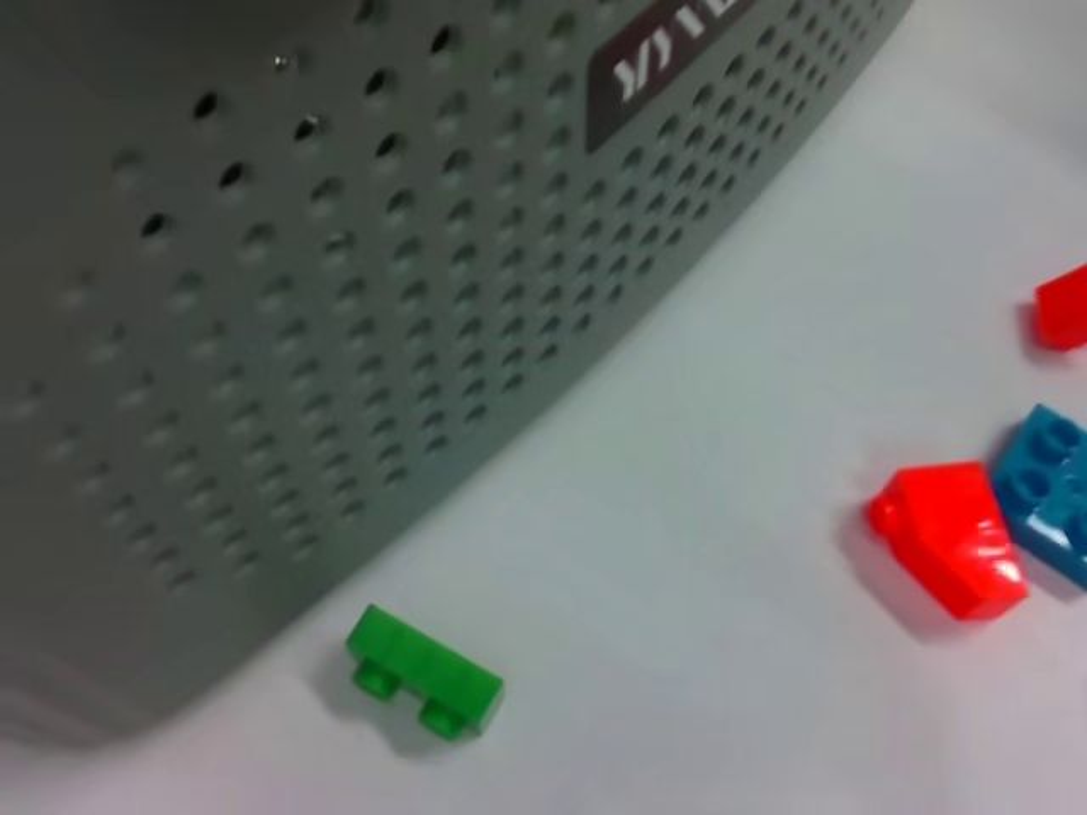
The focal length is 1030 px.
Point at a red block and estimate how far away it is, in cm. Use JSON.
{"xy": [938, 517], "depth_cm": 22.3}
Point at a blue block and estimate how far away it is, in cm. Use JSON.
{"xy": [1040, 479], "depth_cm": 23.3}
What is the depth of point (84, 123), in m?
0.094
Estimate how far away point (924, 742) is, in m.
0.215
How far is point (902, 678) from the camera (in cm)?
22.1
